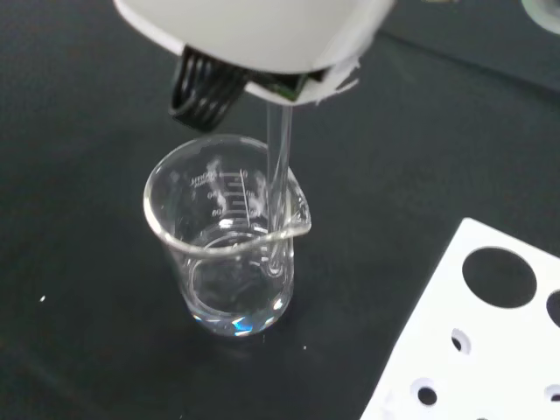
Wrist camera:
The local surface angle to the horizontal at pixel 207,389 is 0°.
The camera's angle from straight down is 34°.
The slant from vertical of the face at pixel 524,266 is 88°.
